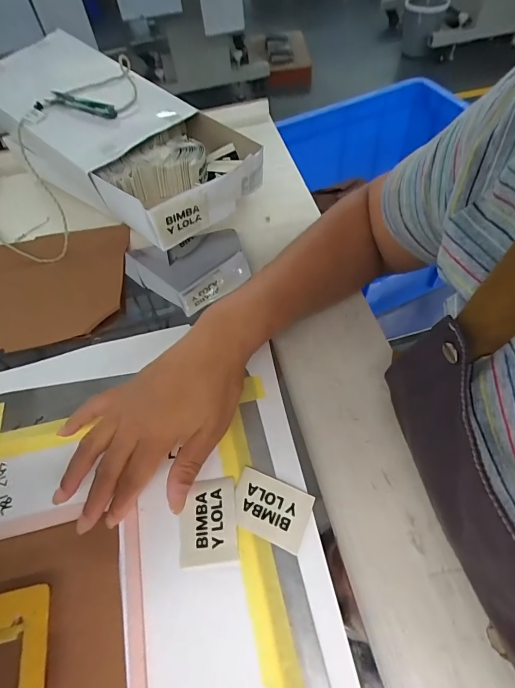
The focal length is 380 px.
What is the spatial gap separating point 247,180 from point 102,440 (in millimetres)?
308

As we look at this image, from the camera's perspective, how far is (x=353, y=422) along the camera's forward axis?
33.7 cm

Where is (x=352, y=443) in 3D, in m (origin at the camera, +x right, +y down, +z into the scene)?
(0.082, 0.086, 0.326)

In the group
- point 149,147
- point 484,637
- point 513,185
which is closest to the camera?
point 513,185

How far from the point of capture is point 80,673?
24.1cm

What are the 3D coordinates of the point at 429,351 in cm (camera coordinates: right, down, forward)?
(10.3, 0.5, 22.7)

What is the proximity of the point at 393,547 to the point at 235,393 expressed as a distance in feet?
0.54

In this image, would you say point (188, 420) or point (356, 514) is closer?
point (188, 420)

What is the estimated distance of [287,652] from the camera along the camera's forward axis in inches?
9.41

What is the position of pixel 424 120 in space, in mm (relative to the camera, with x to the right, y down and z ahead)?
(353, -472, 800)

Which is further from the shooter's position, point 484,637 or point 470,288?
point 484,637

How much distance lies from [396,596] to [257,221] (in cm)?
41.8

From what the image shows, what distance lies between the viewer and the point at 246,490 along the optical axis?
0.960 feet

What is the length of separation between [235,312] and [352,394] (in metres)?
0.14

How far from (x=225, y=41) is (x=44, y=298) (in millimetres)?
2417

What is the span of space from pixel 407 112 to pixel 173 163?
2.008 ft

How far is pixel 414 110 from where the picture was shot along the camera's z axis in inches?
30.51

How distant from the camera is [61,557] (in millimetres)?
277

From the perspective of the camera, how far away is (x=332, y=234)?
1.141 feet

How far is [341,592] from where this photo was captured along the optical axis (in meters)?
0.26

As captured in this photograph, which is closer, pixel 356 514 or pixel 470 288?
pixel 470 288

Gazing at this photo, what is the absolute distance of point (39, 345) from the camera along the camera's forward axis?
39.0 cm

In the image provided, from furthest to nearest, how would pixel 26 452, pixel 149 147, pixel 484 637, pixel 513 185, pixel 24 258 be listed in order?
pixel 24 258 → pixel 149 147 → pixel 26 452 → pixel 484 637 → pixel 513 185
